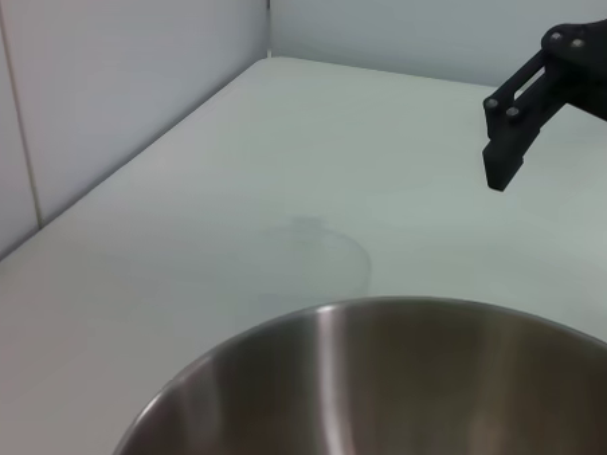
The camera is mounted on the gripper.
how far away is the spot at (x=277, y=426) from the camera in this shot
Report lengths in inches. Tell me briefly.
The spot at (x=277, y=426) is at a depth of 13.1 inches.
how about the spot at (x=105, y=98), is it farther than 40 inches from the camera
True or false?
False.
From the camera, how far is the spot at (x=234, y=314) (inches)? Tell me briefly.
Looking through the camera, the spot at (x=234, y=314) is about 19.2 inches away.
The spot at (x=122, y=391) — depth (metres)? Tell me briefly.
The estimated depth of the spot at (x=122, y=391) from the camera is 0.433 metres.
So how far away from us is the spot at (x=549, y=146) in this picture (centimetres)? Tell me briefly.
Along the camera's viewing axis, the spot at (x=549, y=146) is 67.6 centimetres out.
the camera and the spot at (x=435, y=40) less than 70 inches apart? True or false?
True.
